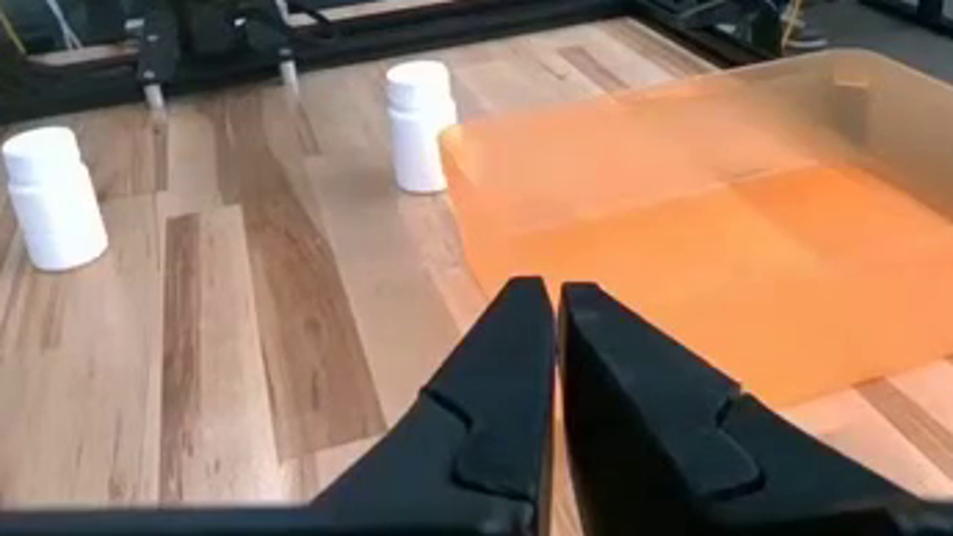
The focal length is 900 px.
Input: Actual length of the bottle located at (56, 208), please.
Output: Approx. 7 cm.
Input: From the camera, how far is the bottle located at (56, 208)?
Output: Approx. 48 cm.
